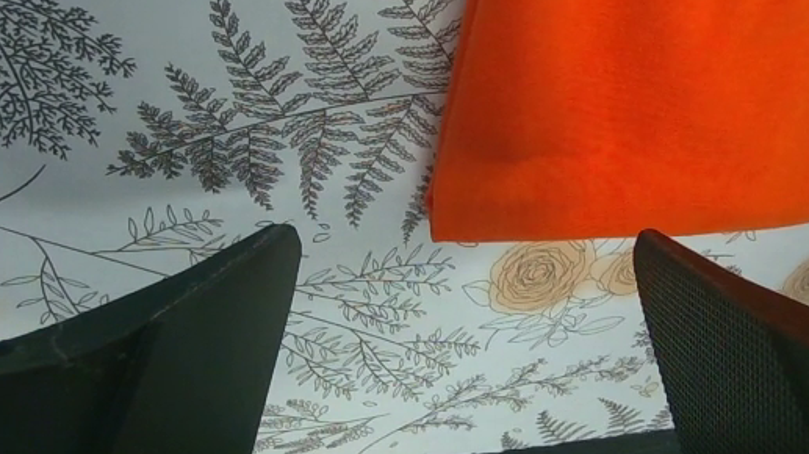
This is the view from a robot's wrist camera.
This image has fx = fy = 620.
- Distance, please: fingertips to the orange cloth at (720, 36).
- 3.4in.
